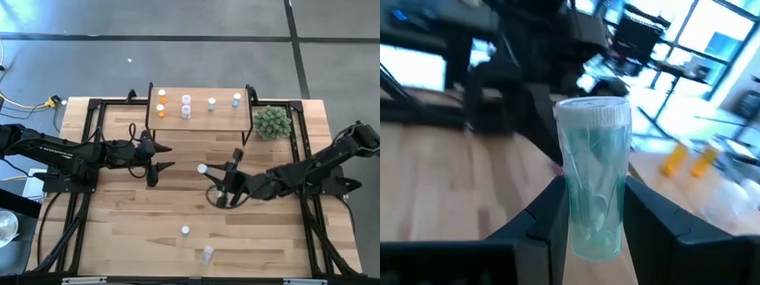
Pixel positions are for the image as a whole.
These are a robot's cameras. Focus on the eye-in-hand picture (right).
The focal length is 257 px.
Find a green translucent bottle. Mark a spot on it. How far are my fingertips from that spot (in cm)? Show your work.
Where the fingertips would meet: at (596, 186), depth ≈ 10.9 cm
Green translucent bottle: at (592, 187), depth ≈ 9.5 cm
Forward = object depth - fingertip depth = 9.5 - 10.9 = -1.4 cm
Right of the fingertips ≈ -0.3 cm
Down from the fingertips ≈ -0.2 cm
Total distance = √(forward² + right² + down²) = √((-1.4)² + (-0.3)² + (-0.2)²) = 1.4 cm
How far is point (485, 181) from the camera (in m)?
0.465
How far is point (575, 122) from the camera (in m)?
0.089
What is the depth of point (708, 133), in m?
3.647
